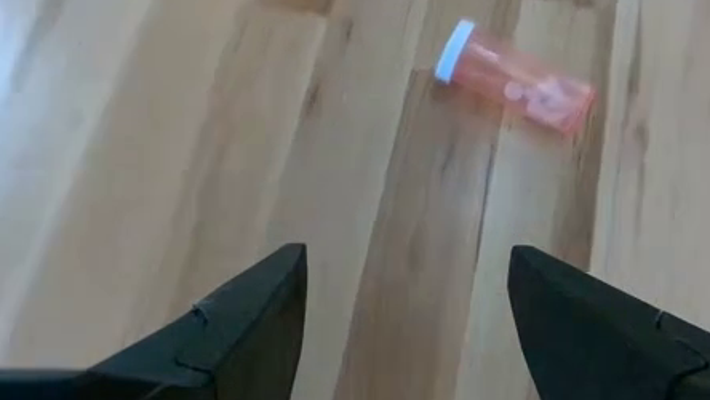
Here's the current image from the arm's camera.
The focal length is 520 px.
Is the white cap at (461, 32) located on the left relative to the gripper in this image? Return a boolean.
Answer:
false
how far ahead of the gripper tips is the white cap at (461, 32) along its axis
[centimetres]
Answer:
about 12.3 cm
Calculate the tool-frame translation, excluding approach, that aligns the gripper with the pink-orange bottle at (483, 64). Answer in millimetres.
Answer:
right: 37 mm; up: 26 mm
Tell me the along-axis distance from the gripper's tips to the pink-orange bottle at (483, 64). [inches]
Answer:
about 5.0 in
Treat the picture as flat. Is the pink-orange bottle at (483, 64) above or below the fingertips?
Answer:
above
